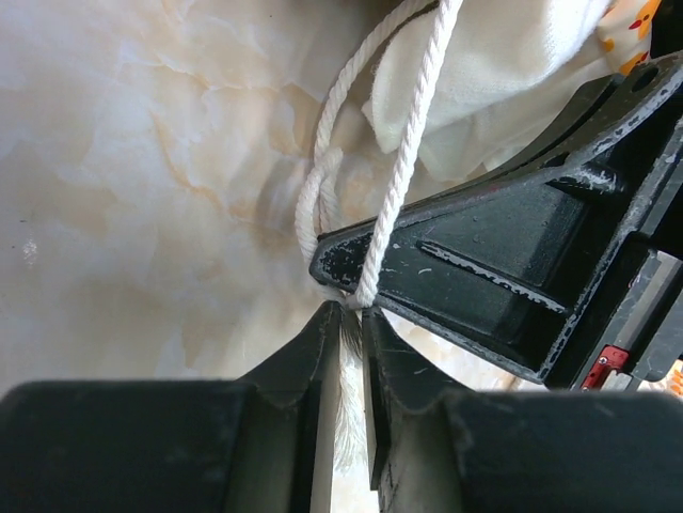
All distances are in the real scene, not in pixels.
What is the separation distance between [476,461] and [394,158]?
0.193 meters

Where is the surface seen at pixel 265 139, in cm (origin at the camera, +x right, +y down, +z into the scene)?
(-3.2, -4.6, 16.3)

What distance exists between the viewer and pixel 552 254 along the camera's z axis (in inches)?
5.20

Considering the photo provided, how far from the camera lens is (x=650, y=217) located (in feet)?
0.385

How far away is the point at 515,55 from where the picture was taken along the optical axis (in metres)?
0.117

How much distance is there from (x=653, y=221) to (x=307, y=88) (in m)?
0.135

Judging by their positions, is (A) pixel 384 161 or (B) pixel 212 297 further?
(A) pixel 384 161

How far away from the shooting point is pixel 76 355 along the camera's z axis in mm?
122

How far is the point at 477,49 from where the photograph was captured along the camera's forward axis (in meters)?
0.123

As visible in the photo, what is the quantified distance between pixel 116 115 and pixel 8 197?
0.038 metres

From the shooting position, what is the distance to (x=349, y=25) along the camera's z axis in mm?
191

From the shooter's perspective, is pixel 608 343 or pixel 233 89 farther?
pixel 233 89

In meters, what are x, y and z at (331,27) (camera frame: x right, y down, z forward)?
(-0.007, -0.102, 0.184)

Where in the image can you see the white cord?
(411, 140)

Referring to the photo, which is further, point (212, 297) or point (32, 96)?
point (212, 297)

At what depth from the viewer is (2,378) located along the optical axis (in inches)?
4.35

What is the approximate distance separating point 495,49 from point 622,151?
0.047 m

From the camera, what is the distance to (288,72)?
0.558ft
